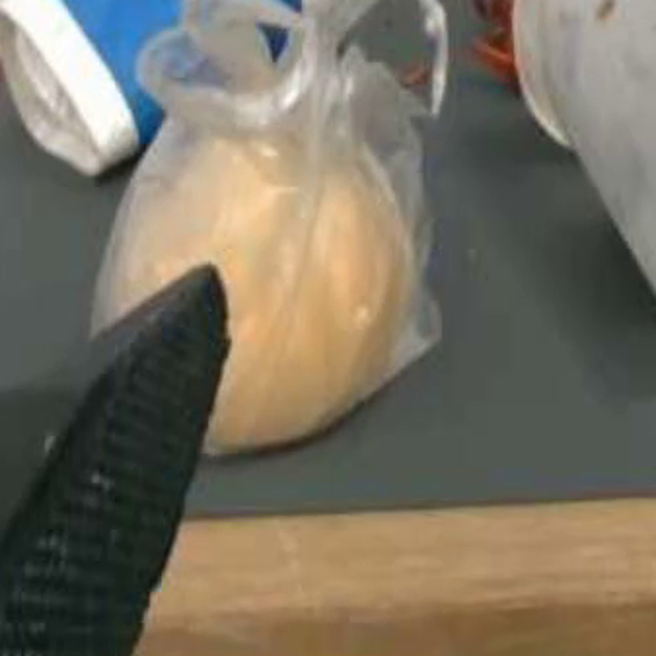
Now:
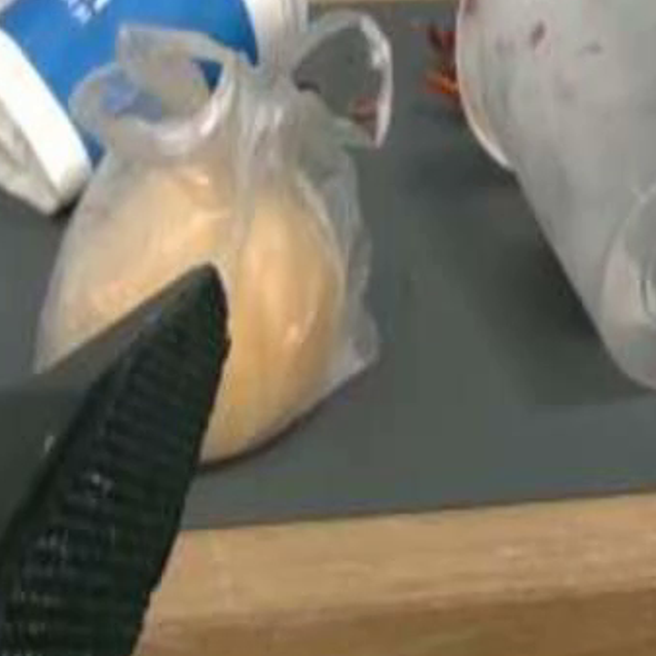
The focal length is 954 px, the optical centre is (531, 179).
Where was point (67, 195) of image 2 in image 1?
[112, 158]
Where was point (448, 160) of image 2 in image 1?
[501, 134]
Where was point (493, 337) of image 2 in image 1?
[556, 321]
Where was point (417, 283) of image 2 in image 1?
[474, 261]
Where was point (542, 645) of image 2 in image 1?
[624, 649]
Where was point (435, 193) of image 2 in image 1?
[486, 167]
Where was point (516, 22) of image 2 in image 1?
out of view
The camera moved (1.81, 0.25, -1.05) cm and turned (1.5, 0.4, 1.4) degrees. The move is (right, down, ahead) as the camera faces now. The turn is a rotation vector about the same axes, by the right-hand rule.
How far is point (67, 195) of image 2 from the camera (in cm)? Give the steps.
Match in image 1: (112, 158)
Lens distortion: small
Without the rotation = (112, 158) rotated by (-1.5, -0.4, -1.4) degrees = (104, 193)
Disparity in x = 104 - 67 = 37 px
Pixels from centre = 104 - 531 = -427 px
Depth = (focal length * move right - pixels from centre * move ahead) / disparity = (954 * 1.81 - (-427) * (-1.05)) / 37 = (1726.74 - 448.35) / 37 = 1278.39 / 37 = 34.6 cm
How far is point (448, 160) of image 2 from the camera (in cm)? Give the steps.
Match in image 1: (501, 134)
Lens distortion: small, but non-square pixels can throw off triangulation
Depth ≈ 40.4 cm
